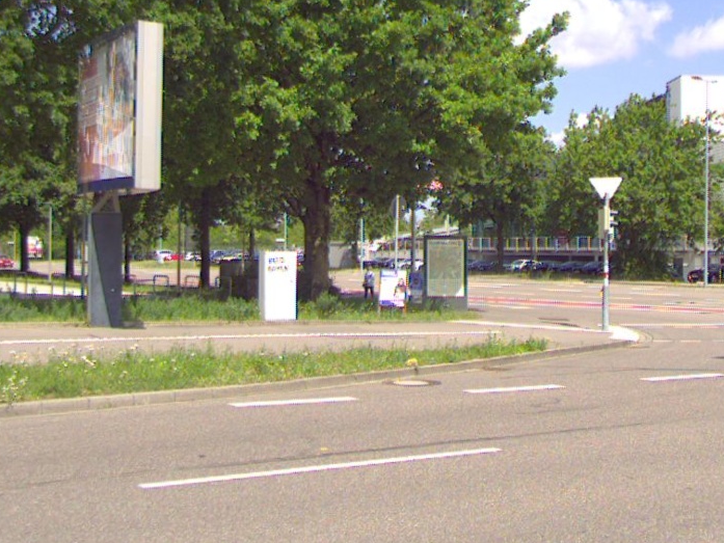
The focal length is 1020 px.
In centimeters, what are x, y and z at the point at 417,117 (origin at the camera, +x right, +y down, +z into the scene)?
(159, -428, 2940)

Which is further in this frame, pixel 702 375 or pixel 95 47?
pixel 95 47

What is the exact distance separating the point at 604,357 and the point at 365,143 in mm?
20261

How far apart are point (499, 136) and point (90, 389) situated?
869 inches

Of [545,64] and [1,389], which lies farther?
[545,64]

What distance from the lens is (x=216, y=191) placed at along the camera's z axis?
48541 mm

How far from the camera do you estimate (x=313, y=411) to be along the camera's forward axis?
982 cm

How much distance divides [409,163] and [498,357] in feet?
49.1

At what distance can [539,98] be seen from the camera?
102 feet

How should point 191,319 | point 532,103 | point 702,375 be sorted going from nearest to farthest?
1. point 702,375
2. point 191,319
3. point 532,103

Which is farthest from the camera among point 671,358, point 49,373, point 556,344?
point 556,344

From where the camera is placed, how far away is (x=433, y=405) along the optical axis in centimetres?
1039

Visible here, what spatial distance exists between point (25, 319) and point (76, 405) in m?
9.70

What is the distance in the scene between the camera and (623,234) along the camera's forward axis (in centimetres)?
7407

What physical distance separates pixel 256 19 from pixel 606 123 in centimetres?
5119

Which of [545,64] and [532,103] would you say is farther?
[545,64]

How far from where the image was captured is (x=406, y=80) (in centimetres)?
2712

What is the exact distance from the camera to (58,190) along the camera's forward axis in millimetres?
59548

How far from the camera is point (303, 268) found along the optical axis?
37253 mm

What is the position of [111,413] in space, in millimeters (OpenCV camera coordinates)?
(-2408, 1317, 9847)

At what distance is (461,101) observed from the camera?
27.3m

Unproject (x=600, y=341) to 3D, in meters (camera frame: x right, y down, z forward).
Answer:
(4.67, 1.30, 20.13)

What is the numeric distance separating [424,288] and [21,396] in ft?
75.3
